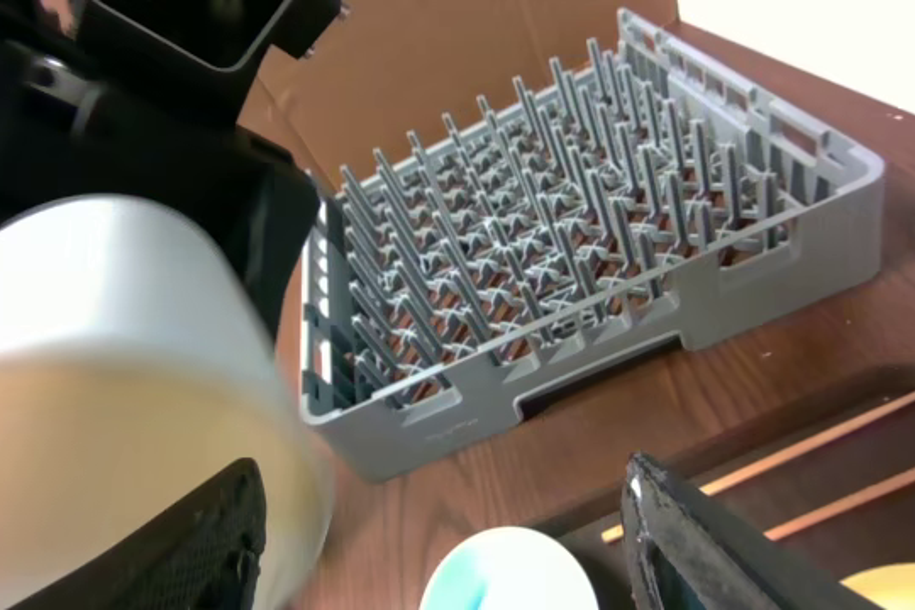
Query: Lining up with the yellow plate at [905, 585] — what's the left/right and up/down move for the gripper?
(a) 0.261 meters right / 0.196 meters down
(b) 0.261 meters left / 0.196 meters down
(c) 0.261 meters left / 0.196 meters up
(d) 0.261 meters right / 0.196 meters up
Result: a
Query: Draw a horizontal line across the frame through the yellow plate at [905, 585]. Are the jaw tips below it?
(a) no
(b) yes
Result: a
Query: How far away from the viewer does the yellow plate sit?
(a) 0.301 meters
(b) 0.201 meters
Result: a
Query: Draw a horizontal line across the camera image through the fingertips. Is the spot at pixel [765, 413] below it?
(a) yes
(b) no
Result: b
